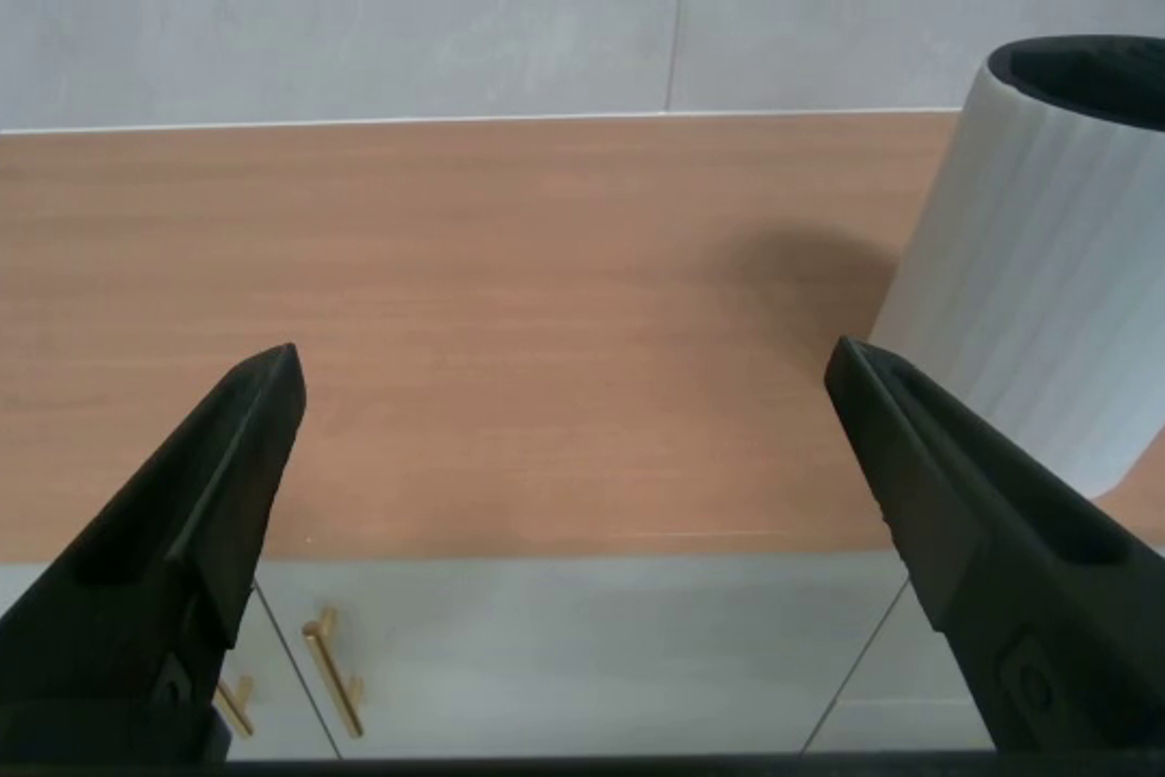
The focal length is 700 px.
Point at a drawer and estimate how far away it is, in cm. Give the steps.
Location: (527, 657)
Edges: (295, 660), (858, 652)
Span in the image = √((858 − 295)² + (660 − 652)²) = 563 px
True span ≈ 40.2 cm
Distance from the camera = focal length × true span ÷ span in the image = 700 × 40.2 ÷ 563 = 50.0 cm
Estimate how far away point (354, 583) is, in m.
0.396
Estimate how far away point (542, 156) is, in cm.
73.8
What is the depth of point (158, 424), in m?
0.434
